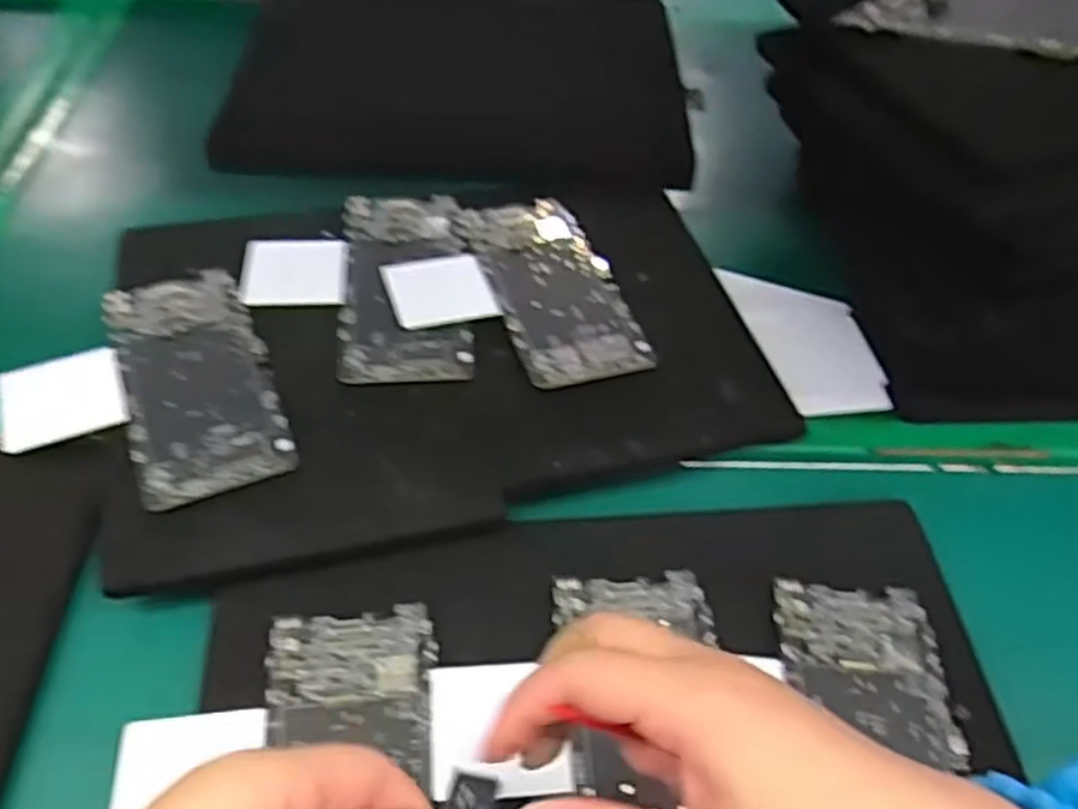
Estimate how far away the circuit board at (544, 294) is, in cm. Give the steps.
Endpoints: (511, 204), (599, 380)
True size ~ 11.8 cm
Apparent size = sqrt((599 - 511)**2 + (380 - 204)**2) = 197 px
Focal length ~ 830 px
Distance from the camera = focal length * true size / apparent size = 830 * 11.8 / 197 = 49.7 cm
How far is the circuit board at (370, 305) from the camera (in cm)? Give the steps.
Endpoints: (403, 197), (403, 383)
True size ~ 11.1 cm
Apparent size = 383 - 197 = 186 px
Distance from the camera = focal length * true size / apparent size = 830 * 11.1 / 186 = 49.5 cm
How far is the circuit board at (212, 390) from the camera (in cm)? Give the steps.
Endpoints: (169, 280), (222, 494)
True size ~ 11.8 cm
Apparent size = sqrt((222 - 169)**2 + (494 - 280)**2) = 220 px
Distance from the camera = focal length * true size / apparent size = 830 * 11.8 / 220 = 44.5 cm
